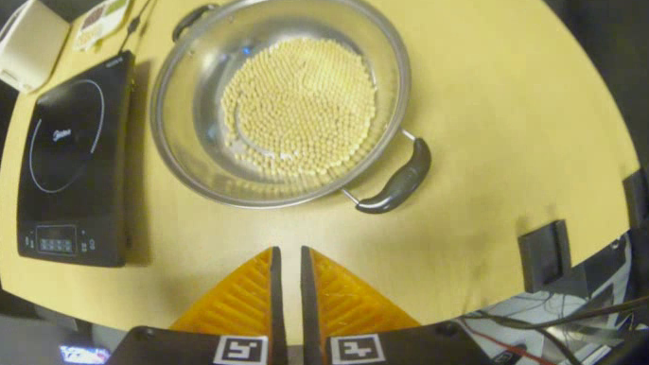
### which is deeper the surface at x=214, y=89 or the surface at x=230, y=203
The surface at x=214, y=89.

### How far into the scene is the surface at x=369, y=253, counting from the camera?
11.2 inches.

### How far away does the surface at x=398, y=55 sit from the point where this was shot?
10.1 inches.

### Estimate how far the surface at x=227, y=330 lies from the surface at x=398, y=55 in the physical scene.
10.8 inches.

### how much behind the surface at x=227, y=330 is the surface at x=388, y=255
7.8 inches.

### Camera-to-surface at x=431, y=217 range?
11.1 inches.

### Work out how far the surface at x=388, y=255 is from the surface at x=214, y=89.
11.5 inches.

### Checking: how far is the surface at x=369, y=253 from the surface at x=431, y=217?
2.8 inches.

